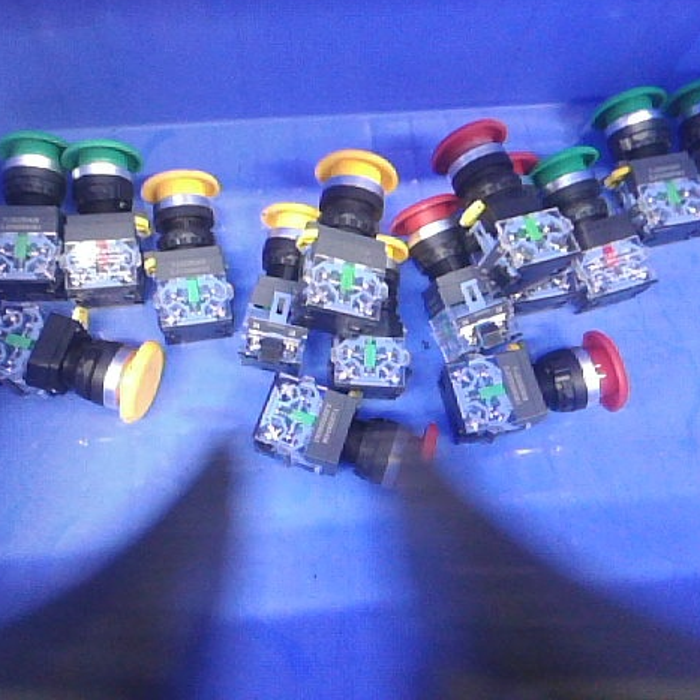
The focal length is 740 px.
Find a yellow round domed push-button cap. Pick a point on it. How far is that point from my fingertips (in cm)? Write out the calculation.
Where the fingertips would meet: at (306, 519), depth ~ 11.6 cm
Yellow round domed push-button cap: at (143, 370), depth ~ 32.5 cm
Ahead = object depth - fingertip depth = 32.5 - 11.6 = 20.9 cm
Right of the fingertips ~ -7.2 cm
Down from the fingertips ~ -0.6 cm
Total distance = sqrt(ahead**2 + right**2 + down**2) = sqrt(20.9**2 + (-7.2)**2 + (-0.6)**2) = 22.1 cm
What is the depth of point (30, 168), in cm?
35.3
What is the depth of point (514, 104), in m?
0.414
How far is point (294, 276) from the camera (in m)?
0.345
